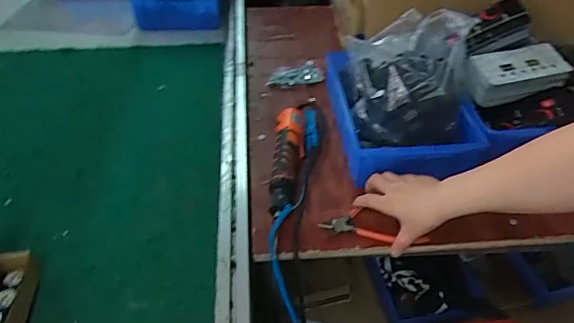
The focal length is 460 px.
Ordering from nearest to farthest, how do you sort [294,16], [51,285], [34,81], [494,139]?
1. [51,285]
2. [494,139]
3. [34,81]
4. [294,16]

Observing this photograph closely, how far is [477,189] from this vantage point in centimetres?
51.8

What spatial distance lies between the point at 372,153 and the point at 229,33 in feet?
1.706

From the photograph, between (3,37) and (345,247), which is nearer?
(345,247)

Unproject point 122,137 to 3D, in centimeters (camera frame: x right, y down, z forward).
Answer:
(-27.5, -4.1, 77.0)

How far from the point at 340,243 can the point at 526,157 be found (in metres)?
0.273

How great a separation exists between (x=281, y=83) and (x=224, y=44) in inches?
7.08

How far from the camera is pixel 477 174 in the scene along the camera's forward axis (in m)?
0.525

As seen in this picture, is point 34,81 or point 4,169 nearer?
point 4,169

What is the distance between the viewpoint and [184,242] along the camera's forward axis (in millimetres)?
626

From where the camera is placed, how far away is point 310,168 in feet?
2.433

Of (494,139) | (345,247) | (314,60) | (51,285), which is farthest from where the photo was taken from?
(314,60)

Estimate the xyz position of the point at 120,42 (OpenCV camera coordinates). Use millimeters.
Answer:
(-374, -268, 1030)

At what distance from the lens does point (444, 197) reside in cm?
54.6

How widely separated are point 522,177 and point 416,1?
0.549m

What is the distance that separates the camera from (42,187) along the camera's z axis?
67.6 centimetres

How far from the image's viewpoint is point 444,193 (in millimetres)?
549

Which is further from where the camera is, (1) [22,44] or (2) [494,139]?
(1) [22,44]

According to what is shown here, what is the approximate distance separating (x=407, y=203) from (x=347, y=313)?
1.583ft

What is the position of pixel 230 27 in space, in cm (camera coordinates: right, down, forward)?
(-12.8, -30.2, 103.7)

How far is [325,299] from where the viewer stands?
3.193 feet

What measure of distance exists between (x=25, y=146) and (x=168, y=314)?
415 millimetres

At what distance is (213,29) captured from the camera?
41.27 inches
